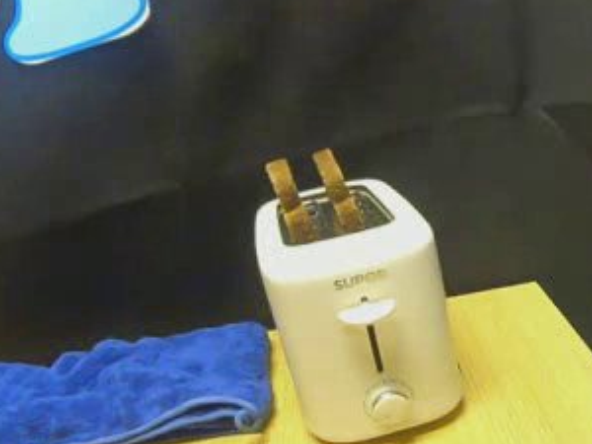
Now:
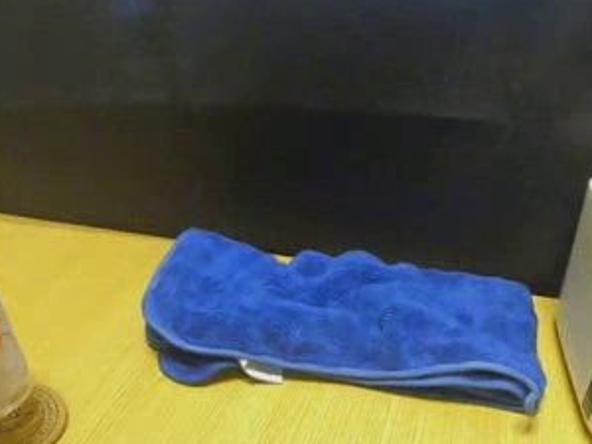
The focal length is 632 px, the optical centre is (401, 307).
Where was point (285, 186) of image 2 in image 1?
[32, 302]
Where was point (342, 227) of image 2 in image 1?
[95, 325]
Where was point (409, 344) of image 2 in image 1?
[141, 402]
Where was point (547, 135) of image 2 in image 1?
[215, 185]
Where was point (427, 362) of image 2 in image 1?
[156, 413]
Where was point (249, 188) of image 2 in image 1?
[7, 312]
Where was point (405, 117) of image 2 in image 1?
[93, 211]
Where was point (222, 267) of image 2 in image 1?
out of view
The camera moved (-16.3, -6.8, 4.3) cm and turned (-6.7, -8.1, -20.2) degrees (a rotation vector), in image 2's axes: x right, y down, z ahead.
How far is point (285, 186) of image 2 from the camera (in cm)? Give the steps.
In image 1: (32, 302)
Lens distortion: too large to triangulate
Estimated depth ≈ 60.4 cm
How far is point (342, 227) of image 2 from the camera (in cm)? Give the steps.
In image 1: (95, 325)
Lens distortion: too large to triangulate
Estimated depth ≈ 62.2 cm
